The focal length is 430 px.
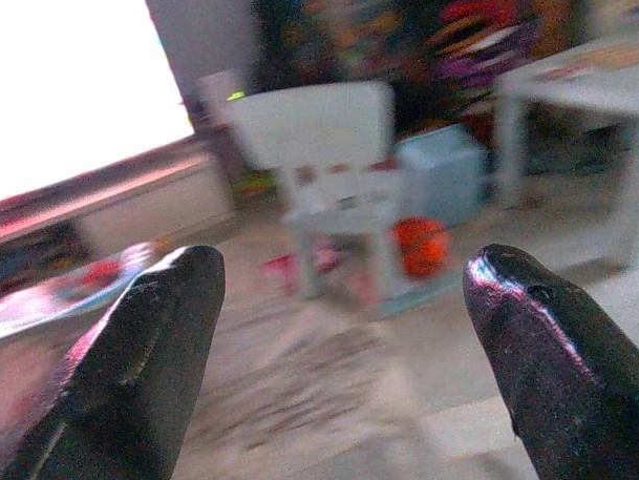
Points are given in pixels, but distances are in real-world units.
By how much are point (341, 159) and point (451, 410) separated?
0.61 m

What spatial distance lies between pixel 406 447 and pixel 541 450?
0.91 m

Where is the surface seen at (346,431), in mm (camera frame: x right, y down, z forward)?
(60, 420, 926)

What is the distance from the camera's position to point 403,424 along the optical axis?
35.95 inches

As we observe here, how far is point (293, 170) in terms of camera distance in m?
1.06

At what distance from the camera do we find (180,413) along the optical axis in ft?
0.24

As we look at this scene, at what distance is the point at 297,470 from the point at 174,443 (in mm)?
919

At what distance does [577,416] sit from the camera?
0.06m

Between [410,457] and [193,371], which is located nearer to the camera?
[193,371]

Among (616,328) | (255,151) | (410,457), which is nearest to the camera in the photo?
(616,328)

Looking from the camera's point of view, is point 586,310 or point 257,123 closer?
point 586,310

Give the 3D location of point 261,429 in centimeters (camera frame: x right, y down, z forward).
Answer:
(-13.2, 43.3, 96.8)

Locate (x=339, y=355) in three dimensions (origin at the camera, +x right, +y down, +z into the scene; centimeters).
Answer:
(5.1, 30.0, 110.0)

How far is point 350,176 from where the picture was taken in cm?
103.1

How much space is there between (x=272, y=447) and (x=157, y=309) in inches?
38.15

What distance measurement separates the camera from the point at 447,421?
89.9 cm

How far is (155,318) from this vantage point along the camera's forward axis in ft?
0.22

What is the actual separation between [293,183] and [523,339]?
1033 millimetres

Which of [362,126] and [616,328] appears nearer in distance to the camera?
[616,328]

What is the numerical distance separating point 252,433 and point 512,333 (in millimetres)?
1001

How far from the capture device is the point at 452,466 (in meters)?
0.83

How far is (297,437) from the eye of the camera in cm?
93.4

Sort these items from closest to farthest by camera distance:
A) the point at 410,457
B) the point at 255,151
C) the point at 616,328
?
the point at 616,328
the point at 410,457
the point at 255,151
